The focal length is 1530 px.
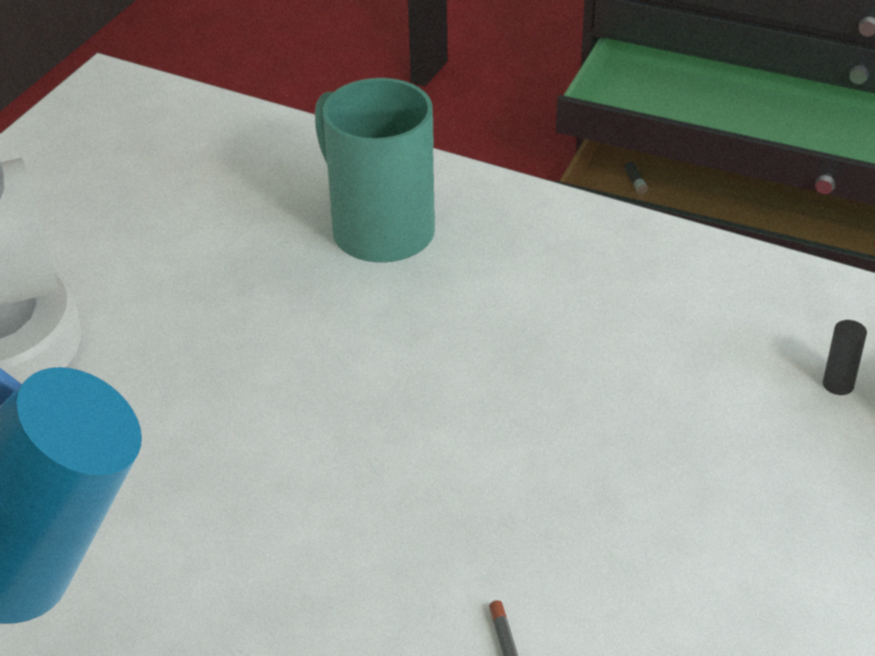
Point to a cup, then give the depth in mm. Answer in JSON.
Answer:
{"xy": [57, 482], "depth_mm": 610}

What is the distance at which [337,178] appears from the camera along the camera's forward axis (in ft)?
3.493

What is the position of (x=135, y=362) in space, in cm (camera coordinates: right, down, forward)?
(-20.3, 2.3, 102.6)

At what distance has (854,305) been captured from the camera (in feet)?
3.466

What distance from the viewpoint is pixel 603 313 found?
105.5cm

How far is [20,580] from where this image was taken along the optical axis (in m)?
0.641

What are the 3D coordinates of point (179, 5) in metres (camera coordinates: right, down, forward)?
(-0.505, -0.633, 2.997)

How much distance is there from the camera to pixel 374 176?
104.6 centimetres

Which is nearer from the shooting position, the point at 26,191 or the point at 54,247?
the point at 26,191

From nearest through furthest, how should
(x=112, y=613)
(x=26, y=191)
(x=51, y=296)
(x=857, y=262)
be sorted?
(x=112, y=613) < (x=26, y=191) < (x=51, y=296) < (x=857, y=262)

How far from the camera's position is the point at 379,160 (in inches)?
40.81

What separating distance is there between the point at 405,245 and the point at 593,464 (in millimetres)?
234

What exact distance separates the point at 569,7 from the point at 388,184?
6.591ft

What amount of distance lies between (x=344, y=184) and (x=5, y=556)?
0.485 meters

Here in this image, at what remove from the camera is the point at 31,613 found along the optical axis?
66.2 centimetres

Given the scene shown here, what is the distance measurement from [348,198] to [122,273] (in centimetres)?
17.3

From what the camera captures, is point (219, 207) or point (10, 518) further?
point (219, 207)

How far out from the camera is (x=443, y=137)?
2.660 m
